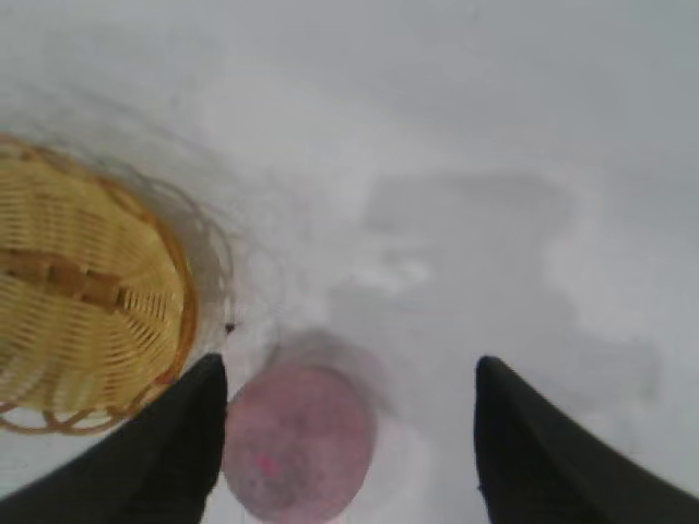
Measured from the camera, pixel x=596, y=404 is 21.5 centimetres away.
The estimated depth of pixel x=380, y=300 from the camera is 23.3 centimetres.
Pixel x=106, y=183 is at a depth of 22.1 centimetres.
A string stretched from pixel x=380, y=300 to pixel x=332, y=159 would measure 6.3 centimetres.
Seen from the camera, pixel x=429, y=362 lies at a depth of 22.8 centimetres.
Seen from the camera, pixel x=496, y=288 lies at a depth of 22.4 centimetres.
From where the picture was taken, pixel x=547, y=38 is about 22.4 centimetres away.
